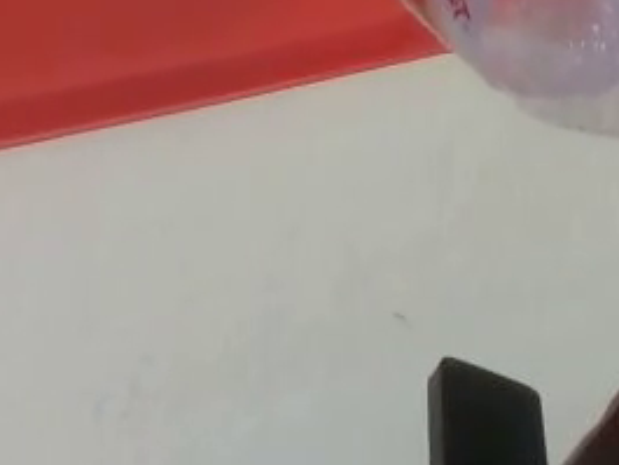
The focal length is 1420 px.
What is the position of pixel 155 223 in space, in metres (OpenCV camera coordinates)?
(-0.057, -0.003, 0.543)

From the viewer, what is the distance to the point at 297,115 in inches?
21.49

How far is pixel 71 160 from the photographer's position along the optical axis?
1.663 ft

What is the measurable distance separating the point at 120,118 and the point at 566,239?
270mm

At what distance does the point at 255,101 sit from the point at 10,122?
9.6 cm

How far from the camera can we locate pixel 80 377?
22.59 inches

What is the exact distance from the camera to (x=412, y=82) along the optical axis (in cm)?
56.4

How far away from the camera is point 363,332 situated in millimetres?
645

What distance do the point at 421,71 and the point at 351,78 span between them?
32mm

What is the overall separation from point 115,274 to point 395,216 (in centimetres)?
12.6

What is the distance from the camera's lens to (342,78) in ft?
1.79

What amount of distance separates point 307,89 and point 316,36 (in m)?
0.03

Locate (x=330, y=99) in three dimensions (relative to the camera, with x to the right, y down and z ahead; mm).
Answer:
(8, -50, 549)

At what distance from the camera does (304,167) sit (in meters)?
0.56

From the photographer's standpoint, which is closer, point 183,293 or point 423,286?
point 183,293

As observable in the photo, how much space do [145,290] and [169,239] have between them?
2.5 centimetres

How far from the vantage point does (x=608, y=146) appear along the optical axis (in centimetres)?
65.0

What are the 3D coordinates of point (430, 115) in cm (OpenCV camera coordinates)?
(4.9, -4.7, 58.1)

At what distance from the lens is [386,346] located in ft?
2.17
